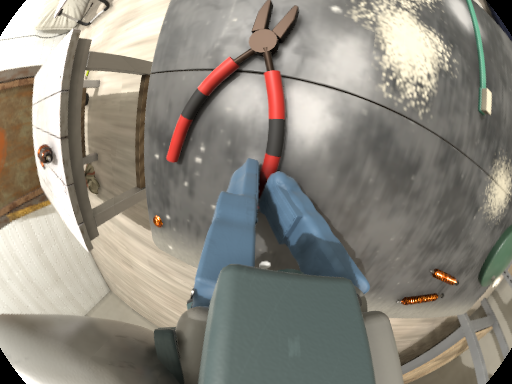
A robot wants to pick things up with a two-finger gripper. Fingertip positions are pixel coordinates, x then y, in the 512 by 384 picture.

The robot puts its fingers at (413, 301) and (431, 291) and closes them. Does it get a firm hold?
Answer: No

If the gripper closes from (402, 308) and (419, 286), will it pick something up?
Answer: Yes

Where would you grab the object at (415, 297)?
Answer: [[412, 306], [427, 286]]

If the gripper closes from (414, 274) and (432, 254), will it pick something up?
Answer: No

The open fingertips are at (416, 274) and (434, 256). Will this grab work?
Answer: No

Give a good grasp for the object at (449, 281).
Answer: [[434, 283], [450, 265]]

